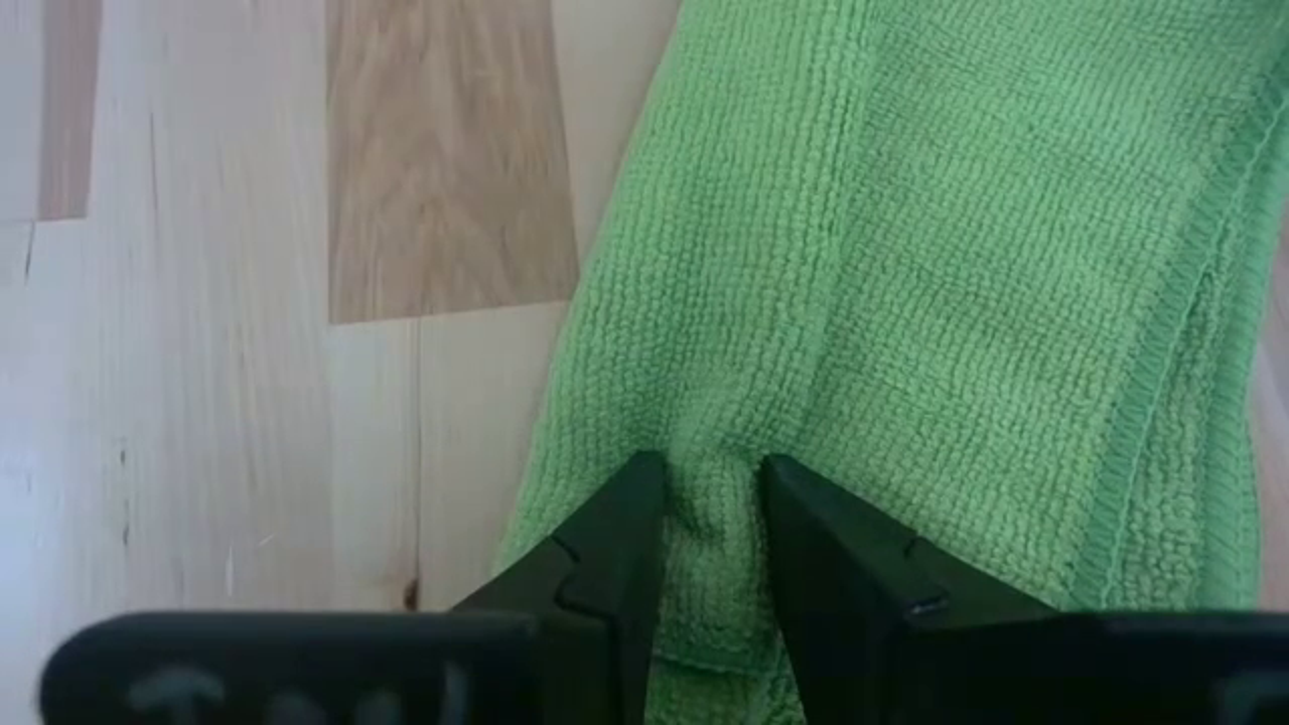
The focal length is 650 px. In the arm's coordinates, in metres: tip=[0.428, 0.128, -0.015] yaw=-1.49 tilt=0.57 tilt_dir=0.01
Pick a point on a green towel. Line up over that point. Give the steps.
Green towel: pixel (923, 288)
Going straight down, the gripper lands at: (704, 476)
Error right in the image ~ 0.039 m
Error up in the image ~ 0.033 m
Image right, in the arm's axes = (cos(yaw), sin(yaw)) = (cos(-1.49), sin(-1.49)) = (0.081, -0.997)
Image up, in the arm's axes = (-sin(yaw), cos(yaw)) = (0.997, 0.081)
Move = error right * image right + error up * image up = 0.039 * (0.081, -0.997) + 0.033 * (0.997, 0.081) = (0.036, -0.036) m
Target = tip + move = (0.428, 0.128) + (0.036, -0.036) = (0.464, 0.092) m
Distance to move = sqrt(0.036**2 + (-0.036)**2) = 0.051 m
Lined up already (within 0.02 m)? 0.051 >= 0.02, so no
